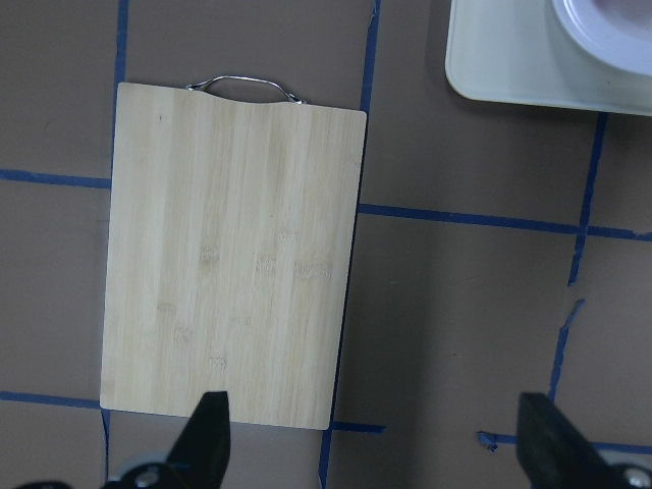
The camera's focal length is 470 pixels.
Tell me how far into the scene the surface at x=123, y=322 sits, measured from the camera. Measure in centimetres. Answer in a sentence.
I'd estimate 48.4 centimeters.
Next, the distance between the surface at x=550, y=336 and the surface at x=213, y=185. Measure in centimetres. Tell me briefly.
About 38.4 centimeters apart.
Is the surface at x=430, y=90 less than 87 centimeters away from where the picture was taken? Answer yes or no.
yes
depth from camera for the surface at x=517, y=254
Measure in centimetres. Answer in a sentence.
The depth is 49.1 centimeters.
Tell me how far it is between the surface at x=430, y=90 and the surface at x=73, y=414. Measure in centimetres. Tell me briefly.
~50.6 centimeters
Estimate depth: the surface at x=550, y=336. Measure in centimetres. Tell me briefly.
About 50.2 centimeters from the camera.
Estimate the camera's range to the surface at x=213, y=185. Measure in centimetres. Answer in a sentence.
It's roughly 46.4 centimeters from the lens.
